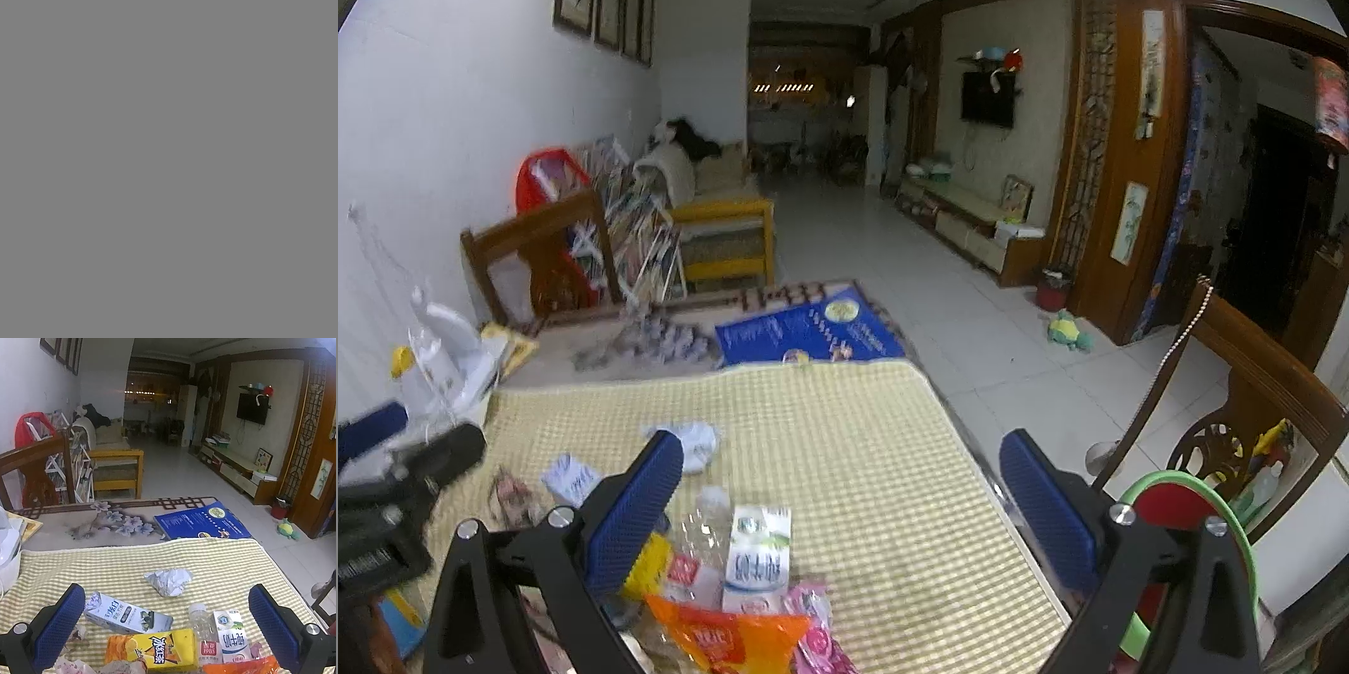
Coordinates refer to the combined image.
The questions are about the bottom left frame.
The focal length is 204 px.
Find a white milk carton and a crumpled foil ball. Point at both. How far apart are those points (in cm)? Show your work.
White milk carton: at (233, 638), depth ≈ 29.0 cm
Crumpled foil ball: at (170, 582), depth ≈ 37.3 cm
Offset in the image plane ≈ 13.2 cm
Depth offset = 37.3 - 29.0 = 8.3 cm
Straight-line distance = sqrt(offset in the image plane^2 + depth offset^2) = sqrt(13.2^2 + 8.3^2) = 15.6 cm
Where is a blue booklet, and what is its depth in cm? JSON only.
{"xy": [200, 522], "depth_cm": 61.5}
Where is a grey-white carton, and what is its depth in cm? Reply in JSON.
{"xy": [127, 615], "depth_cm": 31.2}
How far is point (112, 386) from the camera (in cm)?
276.6
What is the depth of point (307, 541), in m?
2.00
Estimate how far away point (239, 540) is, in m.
0.56
